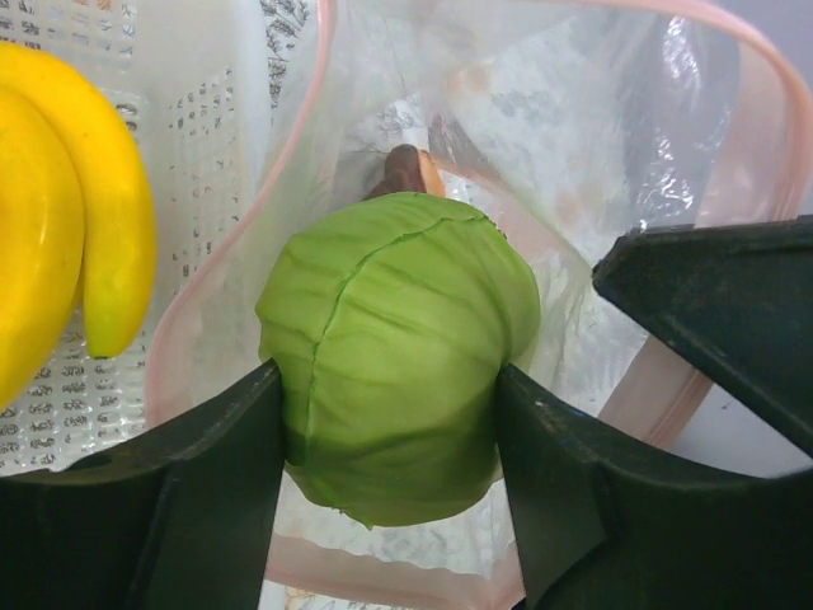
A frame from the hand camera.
Rotate the picture so its left edge becomes the top. Is the food at (396, 308) now above or below the banana at (120, 261)?
Answer:
Below
Is the list [the banana at (120, 261), the food at (396, 308)] already sorted by image x from largest to smallest, with x growing rightward?
Answer:
No
